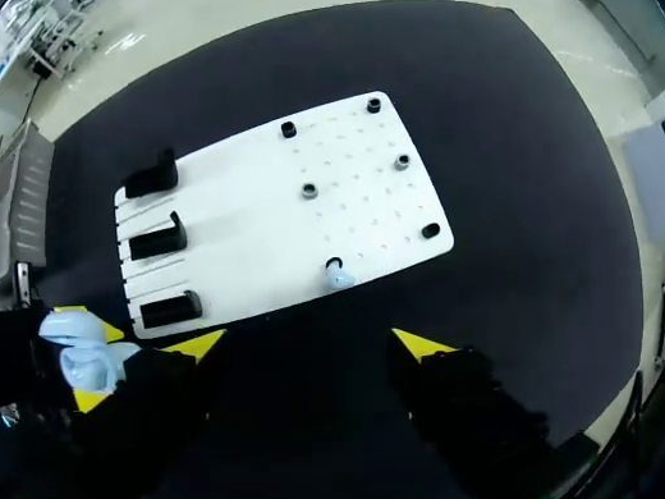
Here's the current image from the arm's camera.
(1) Which one's further back, the loose blue earbud at pixel (339,275) or the surface at (169,31)?
A) the surface at (169,31) B) the loose blue earbud at pixel (339,275)
Solution: A
(2) Find the depth of the surface at (531,216).
A) 4.2 inches B) 8.5 inches C) 17.2 inches
Solution: B
(3) Find the distance between the surface at (90,248) and the camera.
A) 8.5 inches B) 2.3 inches C) 4.4 inches
Solution: A
